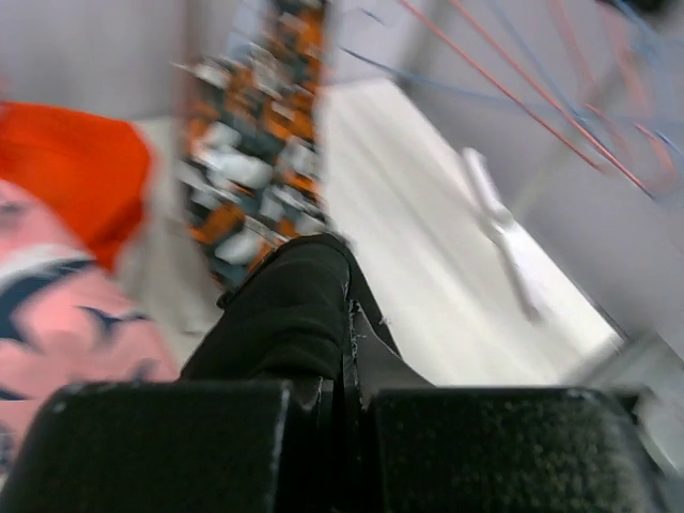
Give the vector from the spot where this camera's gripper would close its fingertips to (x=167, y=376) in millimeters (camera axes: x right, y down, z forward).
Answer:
(-173, 102, 260)

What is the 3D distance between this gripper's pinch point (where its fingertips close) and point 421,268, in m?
0.55

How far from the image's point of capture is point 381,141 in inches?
32.87

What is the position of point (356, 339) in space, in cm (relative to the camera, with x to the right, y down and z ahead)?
(0.3, 2.1, 10.2)

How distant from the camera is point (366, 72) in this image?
893mm

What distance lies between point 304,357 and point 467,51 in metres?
0.93

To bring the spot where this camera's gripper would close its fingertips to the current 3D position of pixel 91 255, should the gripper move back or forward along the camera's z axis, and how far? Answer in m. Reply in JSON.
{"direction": "forward", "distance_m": 0.266}

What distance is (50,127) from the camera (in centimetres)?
47.3

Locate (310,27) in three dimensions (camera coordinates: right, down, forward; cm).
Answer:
(-3.6, -24.6, 44.6)

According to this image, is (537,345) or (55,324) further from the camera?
(537,345)

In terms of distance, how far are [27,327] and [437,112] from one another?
89.1 centimetres

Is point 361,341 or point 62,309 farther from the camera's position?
point 62,309

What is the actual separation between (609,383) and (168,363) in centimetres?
63.5

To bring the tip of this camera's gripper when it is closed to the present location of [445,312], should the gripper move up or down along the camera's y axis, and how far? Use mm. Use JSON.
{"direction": "down", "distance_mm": 70}

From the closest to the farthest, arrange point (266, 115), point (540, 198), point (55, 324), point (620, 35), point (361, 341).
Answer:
1. point (361, 341)
2. point (55, 324)
3. point (266, 115)
4. point (620, 35)
5. point (540, 198)

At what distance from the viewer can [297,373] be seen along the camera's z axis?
0.08m

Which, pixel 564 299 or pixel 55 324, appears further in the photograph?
pixel 564 299

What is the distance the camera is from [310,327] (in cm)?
10.9

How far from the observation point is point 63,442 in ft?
0.10

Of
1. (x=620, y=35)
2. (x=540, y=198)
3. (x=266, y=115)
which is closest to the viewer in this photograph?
(x=266, y=115)

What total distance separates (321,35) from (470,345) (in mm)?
465

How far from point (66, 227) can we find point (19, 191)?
0.05 meters

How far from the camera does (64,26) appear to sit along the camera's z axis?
0.54 meters

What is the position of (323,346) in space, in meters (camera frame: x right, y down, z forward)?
(-0.005, 0.021, 0.098)

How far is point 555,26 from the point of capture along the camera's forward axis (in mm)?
705

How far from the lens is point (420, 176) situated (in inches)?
31.58

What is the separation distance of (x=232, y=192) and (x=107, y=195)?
0.14m
